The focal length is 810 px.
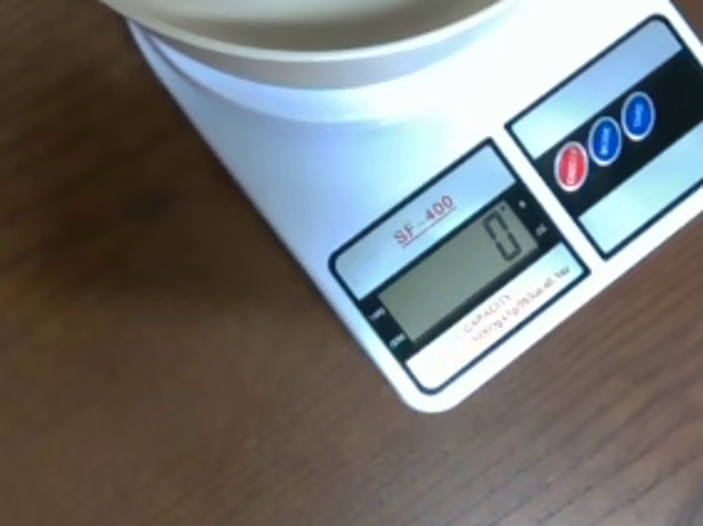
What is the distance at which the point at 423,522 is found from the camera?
0.860 feet

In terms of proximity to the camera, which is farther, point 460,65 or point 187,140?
point 187,140

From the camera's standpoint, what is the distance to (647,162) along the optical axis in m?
0.26

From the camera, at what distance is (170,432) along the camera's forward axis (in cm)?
26.8

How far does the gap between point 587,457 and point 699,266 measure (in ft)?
0.25

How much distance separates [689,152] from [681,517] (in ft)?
0.40

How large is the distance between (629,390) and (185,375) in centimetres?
14.9

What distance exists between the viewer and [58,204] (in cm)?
28.1

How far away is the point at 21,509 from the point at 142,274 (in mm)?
86

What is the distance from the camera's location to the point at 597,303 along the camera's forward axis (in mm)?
273

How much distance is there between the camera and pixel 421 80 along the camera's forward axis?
0.26 m

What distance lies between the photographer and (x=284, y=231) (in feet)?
0.84

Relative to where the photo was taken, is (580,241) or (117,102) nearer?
(580,241)

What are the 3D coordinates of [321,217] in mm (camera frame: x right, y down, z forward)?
(-9, -15, 258)

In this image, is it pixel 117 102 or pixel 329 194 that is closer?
pixel 329 194

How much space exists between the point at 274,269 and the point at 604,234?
11.0 centimetres

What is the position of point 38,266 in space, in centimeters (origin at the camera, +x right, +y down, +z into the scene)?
(-10.7, 0.1, 27.8)

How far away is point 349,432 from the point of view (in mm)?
267

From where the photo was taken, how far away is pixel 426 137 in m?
0.26

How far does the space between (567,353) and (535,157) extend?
6.7 centimetres

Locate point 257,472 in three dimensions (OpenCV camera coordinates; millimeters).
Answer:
(-31, 69, 265)
